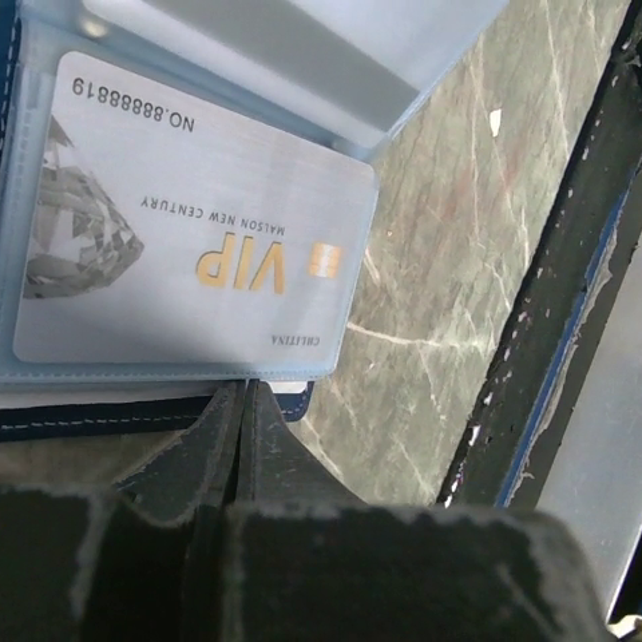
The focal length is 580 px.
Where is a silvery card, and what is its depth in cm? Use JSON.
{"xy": [205, 213], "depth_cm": 12.0}
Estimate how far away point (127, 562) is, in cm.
4.0
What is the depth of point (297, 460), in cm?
9.1
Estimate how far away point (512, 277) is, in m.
0.257
